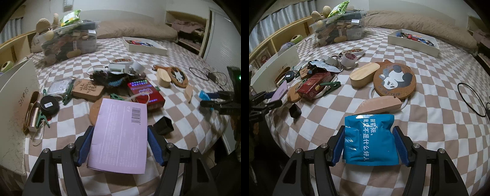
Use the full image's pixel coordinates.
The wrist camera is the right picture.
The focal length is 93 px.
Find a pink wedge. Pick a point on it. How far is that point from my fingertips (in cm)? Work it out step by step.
Where the fingertips would meet: at (371, 129), depth ~ 12.9 cm
Pink wedge: at (379, 105), depth ~ 15.6 cm
Ahead = object depth - fingertip depth = 15.6 - 12.9 = 2.7 cm
Right of the fingertips ~ 1.5 cm
Down from the fingertips ~ -3.3 cm
Distance = sqrt(ahead**2 + right**2 + down**2) = sqrt(2.7**2 + 1.5**2 + (-3.3)**2) = 4.5 cm
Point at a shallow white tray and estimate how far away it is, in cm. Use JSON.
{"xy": [413, 43], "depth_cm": 33.9}
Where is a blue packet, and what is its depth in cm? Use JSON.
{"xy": [371, 140], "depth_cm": 9.5}
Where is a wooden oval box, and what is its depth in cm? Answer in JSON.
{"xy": [364, 76], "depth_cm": 19.9}
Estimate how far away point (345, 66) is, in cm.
25.5
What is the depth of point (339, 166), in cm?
11.0
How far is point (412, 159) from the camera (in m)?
0.062
